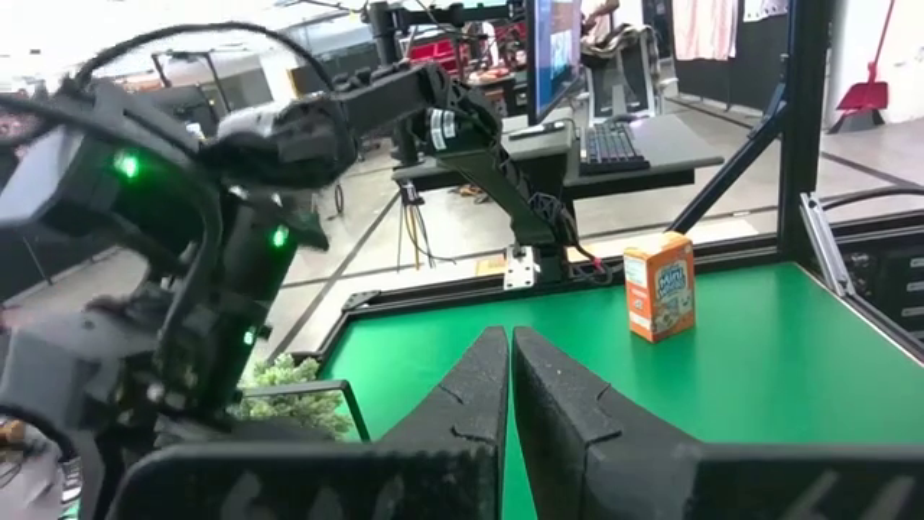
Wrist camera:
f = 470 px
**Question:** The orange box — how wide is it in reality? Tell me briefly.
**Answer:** Roughly 8.3 cm.

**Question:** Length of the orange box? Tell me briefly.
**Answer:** That's around 12.9 cm.

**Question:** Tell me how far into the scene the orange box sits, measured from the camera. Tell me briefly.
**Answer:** That's 56.0 cm.

